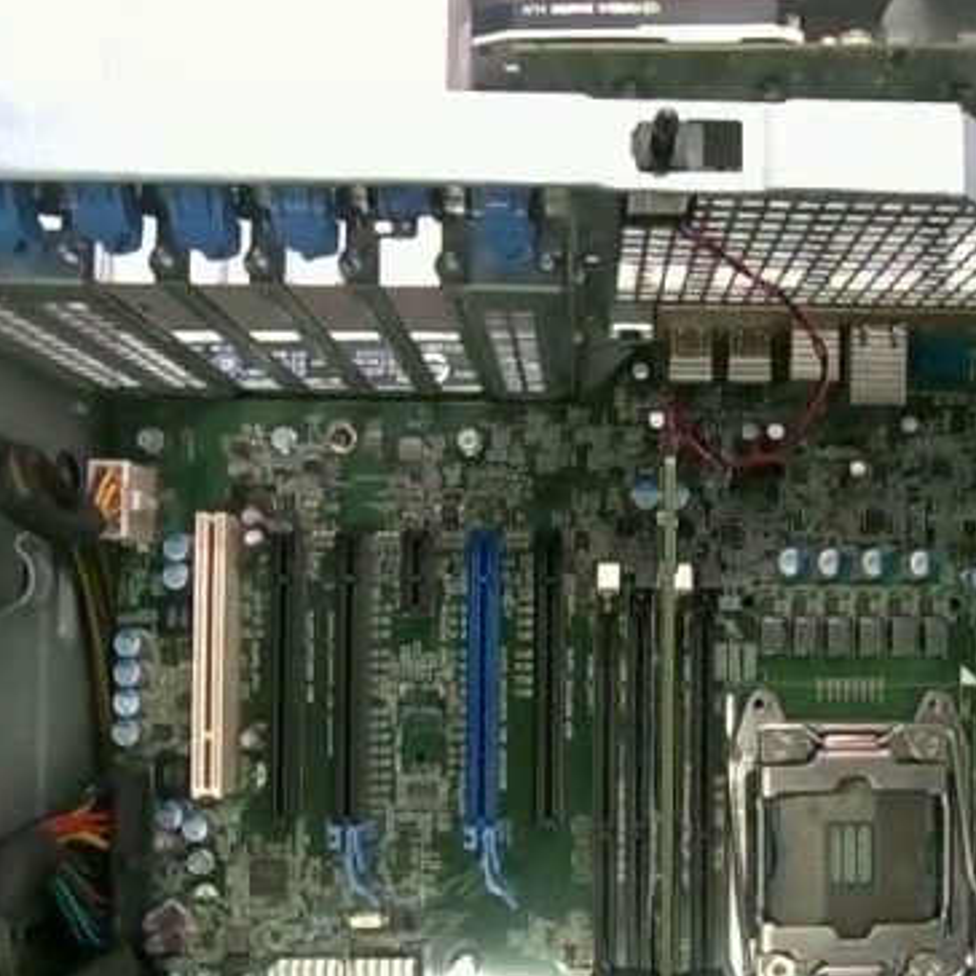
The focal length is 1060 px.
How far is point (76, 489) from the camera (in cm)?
32.1
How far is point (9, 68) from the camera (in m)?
0.351
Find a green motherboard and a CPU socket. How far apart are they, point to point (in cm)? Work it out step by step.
Green motherboard: pixel (516, 623), depth ~ 33.4 cm
CPU socket: pixel (856, 878), depth ~ 33.2 cm
Gap in the image plane ~ 13.4 cm
Depth gap = 33.4 - 33.2 = 0.2 cm
Distance = sqrt(gap in the image plane**2 + depth gap**2) = sqrt(13.4**2 + 0.2**2) = 13.4 cm
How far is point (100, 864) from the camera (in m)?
0.305
